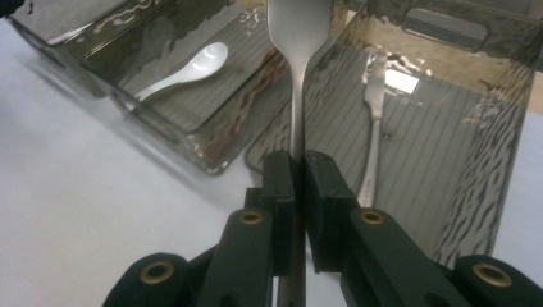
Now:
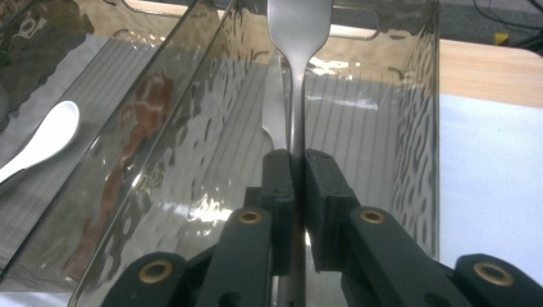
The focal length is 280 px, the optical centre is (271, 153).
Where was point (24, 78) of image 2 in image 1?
[193, 20]
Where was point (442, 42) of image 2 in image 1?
[537, 74]
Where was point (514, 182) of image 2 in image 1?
out of view
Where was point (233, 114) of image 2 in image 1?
[340, 85]
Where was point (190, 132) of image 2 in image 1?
[320, 81]
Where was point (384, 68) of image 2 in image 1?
[476, 79]
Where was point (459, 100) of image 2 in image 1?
[538, 119]
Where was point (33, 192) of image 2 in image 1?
[180, 102]
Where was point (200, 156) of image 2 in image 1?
[315, 104]
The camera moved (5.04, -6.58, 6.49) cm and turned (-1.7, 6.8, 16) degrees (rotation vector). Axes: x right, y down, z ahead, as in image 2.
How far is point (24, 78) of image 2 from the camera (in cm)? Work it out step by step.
Match in image 1: (193, 20)
Lens distortion: small
Corrected for the turn = (193, 20) rotated by (1.7, -6.8, -16) degrees = (117, 36)
Shift in x = 117 - 24 = 93 px
Pixels from centre = 117 - 271 = -154 px
Depth = (focal length * move right - pixels from centre * move ahead) / shift = (280 * 5.04 - (-154) * 6.49) / 93 = (1411.2 - (-999.46)) / 93 = 2410.66 / 93 = 25.9 cm
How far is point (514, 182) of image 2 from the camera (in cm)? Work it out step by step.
Match in image 1: out of view, so can't triangulate
Depth: about 20.8 cm
